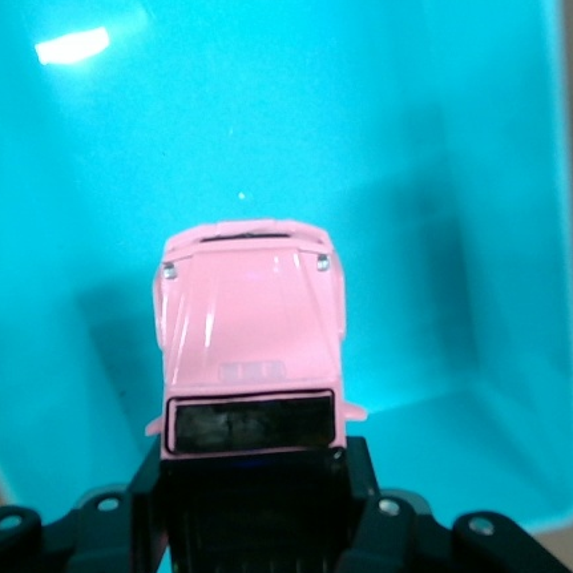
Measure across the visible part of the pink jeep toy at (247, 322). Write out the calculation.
Actual size ≈ 6.3 cm
Endpoints: (240, 222), (258, 451)
Apparent size = √((258 − 240)² + (451 − 222)²) = 230 px
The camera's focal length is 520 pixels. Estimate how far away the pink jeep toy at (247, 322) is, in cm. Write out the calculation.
Depth = focal length × actual size / apparent size = 520 × 6.3 / 230 = 14.2 cm
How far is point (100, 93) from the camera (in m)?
0.25
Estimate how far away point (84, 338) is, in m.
0.29
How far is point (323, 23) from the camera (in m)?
0.25
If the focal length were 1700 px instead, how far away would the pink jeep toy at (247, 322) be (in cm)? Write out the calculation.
Depth = focal length × actual size / apparent size = 1700 × 6.3 / 230 = 46.6 cm
